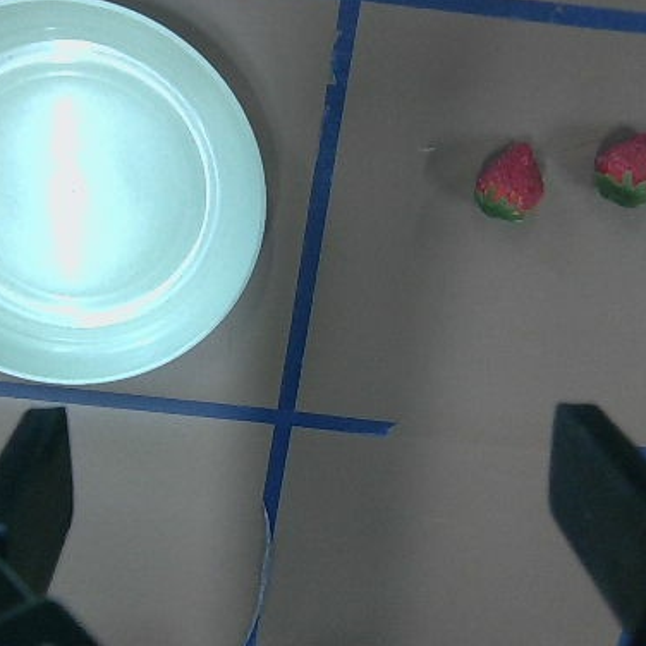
From the image, the width of the strawberry located at column 509, row 181 is estimated at 0.035 meters.
